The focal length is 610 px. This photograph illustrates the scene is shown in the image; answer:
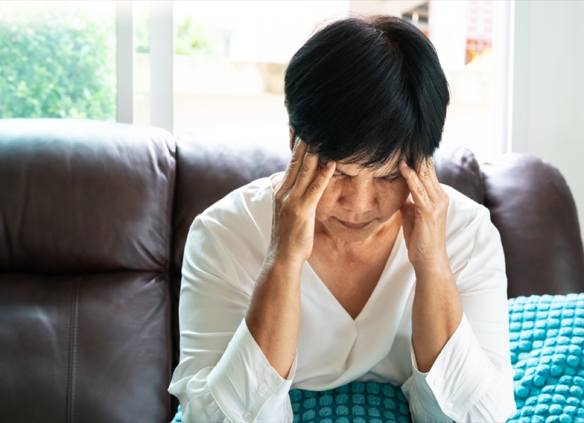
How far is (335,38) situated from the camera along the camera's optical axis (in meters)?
1.03

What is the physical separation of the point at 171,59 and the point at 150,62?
0.07 meters

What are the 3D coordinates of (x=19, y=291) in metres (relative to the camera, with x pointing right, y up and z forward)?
(-0.74, -0.22, 1.64)

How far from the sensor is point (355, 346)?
127cm

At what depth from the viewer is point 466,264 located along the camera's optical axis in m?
1.28

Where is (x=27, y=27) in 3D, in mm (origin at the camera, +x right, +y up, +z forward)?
(-917, 639, 2104)

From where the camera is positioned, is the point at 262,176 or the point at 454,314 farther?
the point at 262,176

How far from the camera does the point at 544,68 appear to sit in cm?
229

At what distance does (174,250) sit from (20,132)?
556 mm

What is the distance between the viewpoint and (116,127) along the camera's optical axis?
6.00 feet

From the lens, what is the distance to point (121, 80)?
2.16 meters

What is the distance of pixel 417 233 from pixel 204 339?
46cm

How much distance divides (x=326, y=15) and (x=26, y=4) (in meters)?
1.09

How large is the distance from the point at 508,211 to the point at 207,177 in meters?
0.91

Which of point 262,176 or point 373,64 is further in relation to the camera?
point 262,176

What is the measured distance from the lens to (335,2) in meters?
2.38

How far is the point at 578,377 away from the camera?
1288 millimetres

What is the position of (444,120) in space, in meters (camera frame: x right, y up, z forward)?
(0.27, 0.16, 1.08)

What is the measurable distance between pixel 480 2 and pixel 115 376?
1970 millimetres

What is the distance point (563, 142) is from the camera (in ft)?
7.56

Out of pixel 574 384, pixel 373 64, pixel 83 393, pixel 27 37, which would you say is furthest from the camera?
pixel 27 37

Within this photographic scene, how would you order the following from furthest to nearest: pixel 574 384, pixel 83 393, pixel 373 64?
pixel 83 393 → pixel 574 384 → pixel 373 64

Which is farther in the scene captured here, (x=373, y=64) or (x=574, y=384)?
(x=574, y=384)
